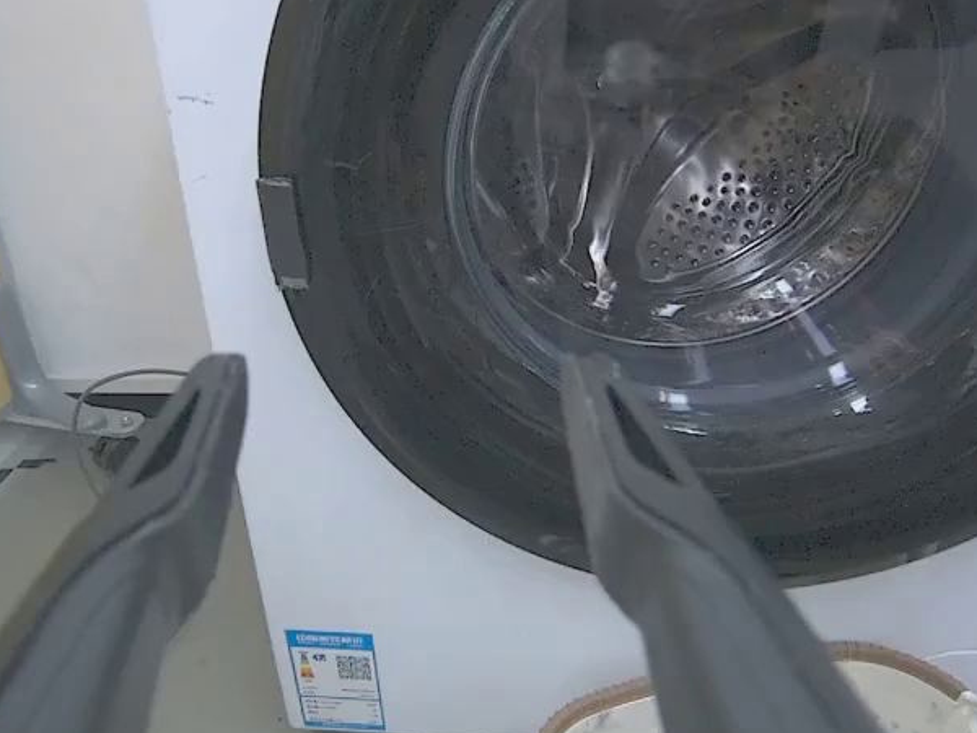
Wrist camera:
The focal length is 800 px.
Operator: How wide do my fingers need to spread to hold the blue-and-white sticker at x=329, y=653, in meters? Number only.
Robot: 0.067
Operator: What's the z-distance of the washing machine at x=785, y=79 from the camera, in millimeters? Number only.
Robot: 433
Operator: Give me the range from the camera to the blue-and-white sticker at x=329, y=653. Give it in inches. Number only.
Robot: 24.0
